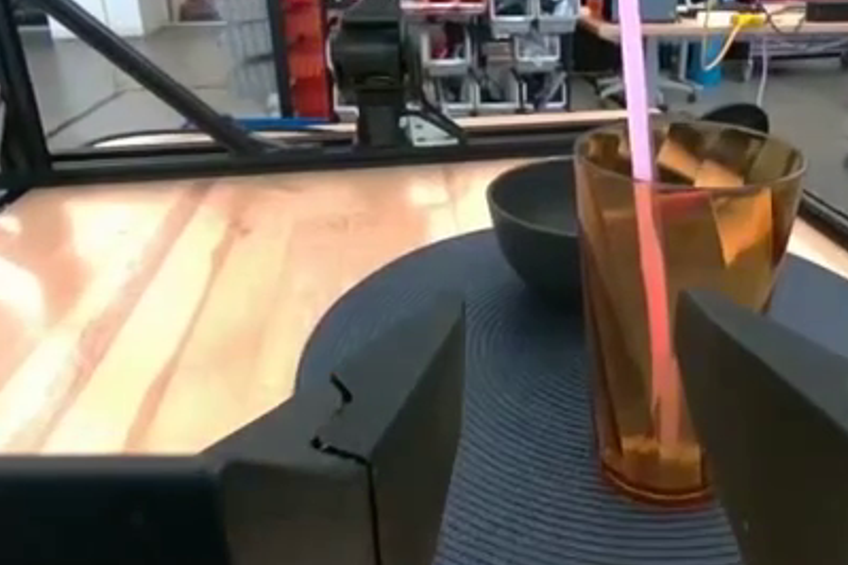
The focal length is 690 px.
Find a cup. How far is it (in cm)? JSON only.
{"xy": [719, 200], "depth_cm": 23.7}
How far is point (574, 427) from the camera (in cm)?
35.2
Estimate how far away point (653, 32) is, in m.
2.276
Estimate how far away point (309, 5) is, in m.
2.524
